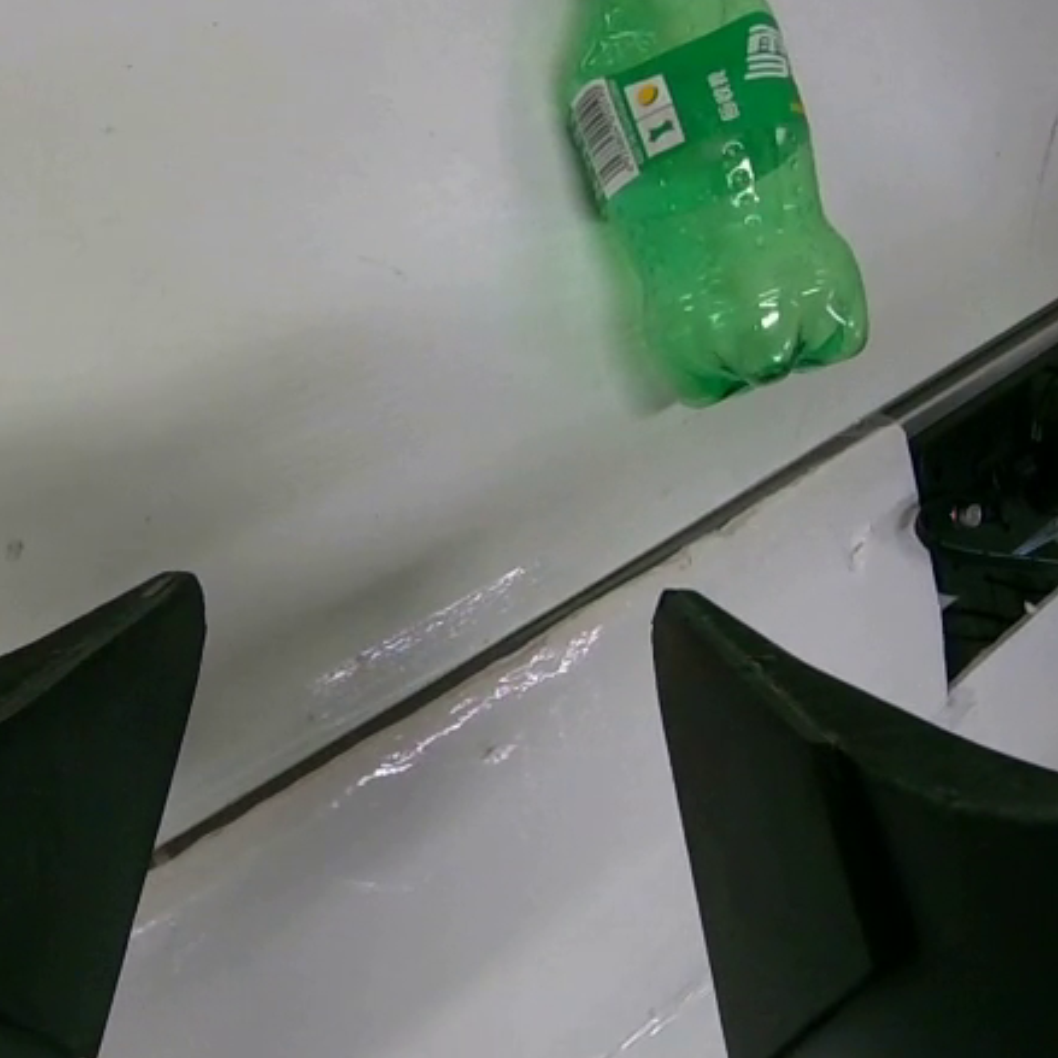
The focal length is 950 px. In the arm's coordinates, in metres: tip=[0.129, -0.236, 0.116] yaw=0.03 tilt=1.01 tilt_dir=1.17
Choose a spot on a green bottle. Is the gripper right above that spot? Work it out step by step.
Green bottle: pixel (688, 121)
Spot straight below the gripper: (206, 563)
Gap right in the image ≈ 0.113 m
Gap up in the image ≈ 0.119 m
Image right, in the arm's axes = (cos(yaw), sin(yaw)) = (cos(0.03), sin(0.03)) = (1.000, 0.030)
Image up, in the arm's axes = (-sin(yaw), cos(yaw)) = (-0.030, 1.000)
Move = gap right × image right + gap up × image up = 0.113 × (1.000, 0.030) + 0.119 × (-0.030, 1.000) = (0.109, 0.122) m
Goal = tip + move = (0.129, -0.236) + (0.109, 0.122) = (0.238, -0.114) m
Length of the move = √(0.109² + 0.122²) = 0.164 m
Lined up (within 0.02 m)? 0.164 ≥ 0.02, so no
